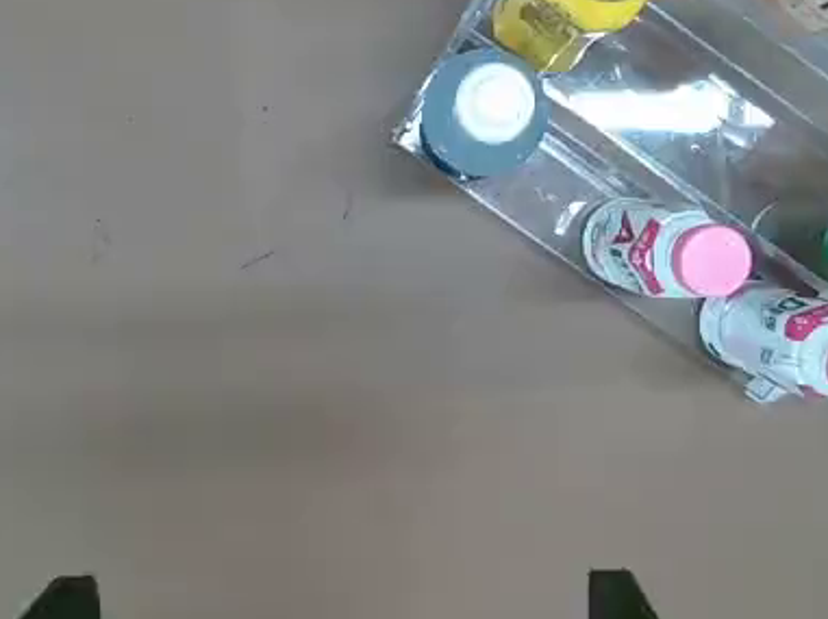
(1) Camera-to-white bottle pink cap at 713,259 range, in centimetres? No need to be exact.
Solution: 45 cm
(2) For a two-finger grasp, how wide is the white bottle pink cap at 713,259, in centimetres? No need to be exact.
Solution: 4 cm
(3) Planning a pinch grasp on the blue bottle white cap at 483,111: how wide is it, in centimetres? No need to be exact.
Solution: 7 cm
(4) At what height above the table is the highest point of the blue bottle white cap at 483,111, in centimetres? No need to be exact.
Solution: 22 cm
